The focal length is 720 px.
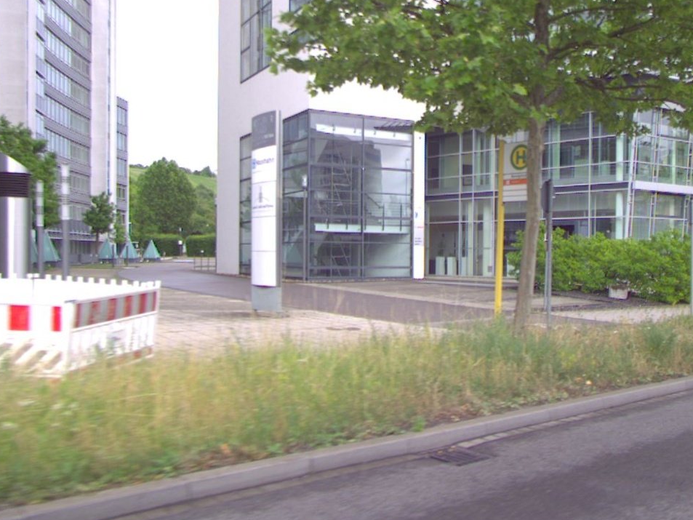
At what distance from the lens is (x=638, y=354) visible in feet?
30.7

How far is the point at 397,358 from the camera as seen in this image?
826cm

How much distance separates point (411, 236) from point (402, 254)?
59.2 inches

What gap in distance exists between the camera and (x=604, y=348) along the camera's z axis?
8980mm

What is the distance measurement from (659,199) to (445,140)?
44.8ft

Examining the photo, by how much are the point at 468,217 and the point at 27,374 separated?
33.4 meters

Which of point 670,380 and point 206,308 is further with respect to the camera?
point 206,308

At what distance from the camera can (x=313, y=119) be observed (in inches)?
1302

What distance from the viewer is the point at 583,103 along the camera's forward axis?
12.3 metres

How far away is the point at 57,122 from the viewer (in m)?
80.3

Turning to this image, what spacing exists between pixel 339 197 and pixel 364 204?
4.25 ft

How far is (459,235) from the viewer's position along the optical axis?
124 ft

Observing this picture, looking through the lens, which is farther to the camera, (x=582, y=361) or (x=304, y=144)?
(x=304, y=144)

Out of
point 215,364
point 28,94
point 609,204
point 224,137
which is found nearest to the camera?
point 215,364

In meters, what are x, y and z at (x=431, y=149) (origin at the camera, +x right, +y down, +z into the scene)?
(5.09, -6.32, 42.73)

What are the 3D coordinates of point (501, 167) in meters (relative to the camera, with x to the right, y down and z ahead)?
(2.75, -1.57, 12.72)

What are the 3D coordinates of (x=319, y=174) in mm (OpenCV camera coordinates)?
(-1339, -4223, 37062)

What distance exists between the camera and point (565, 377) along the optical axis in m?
8.25

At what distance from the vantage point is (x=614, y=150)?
1265 inches

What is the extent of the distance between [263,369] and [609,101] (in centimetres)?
763

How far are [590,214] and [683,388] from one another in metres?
24.9

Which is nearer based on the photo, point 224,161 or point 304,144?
point 304,144

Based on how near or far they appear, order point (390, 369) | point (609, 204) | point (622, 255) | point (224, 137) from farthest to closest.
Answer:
point (224, 137) → point (609, 204) → point (622, 255) → point (390, 369)
